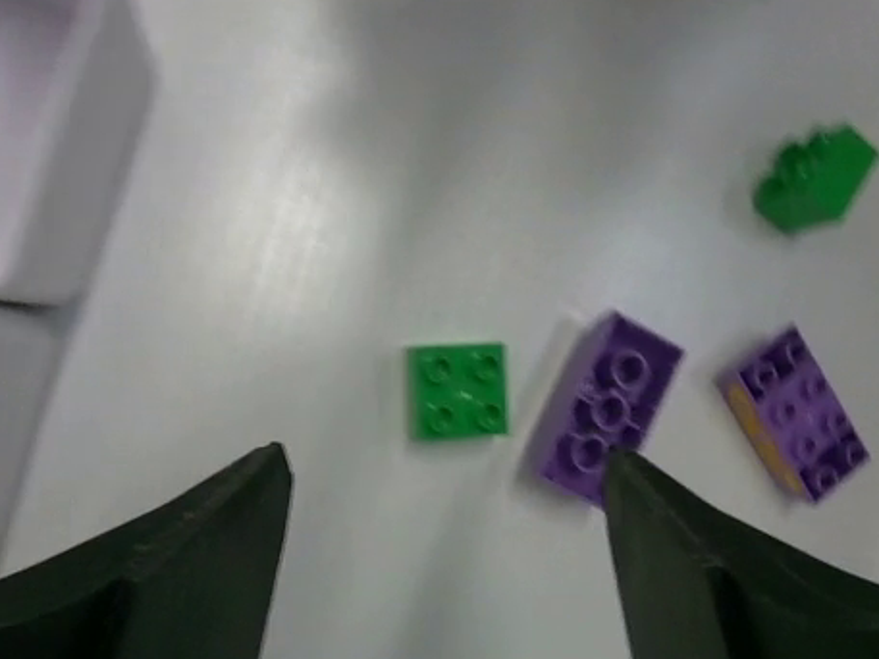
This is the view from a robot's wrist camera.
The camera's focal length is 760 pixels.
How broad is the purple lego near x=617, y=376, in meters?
roughly 0.04 m
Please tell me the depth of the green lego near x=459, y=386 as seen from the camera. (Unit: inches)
roughly 10 in
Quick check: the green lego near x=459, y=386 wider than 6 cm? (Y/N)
N
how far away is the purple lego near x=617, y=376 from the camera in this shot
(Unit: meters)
roughly 0.26 m
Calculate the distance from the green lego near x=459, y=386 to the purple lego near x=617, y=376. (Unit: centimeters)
roughly 6 cm
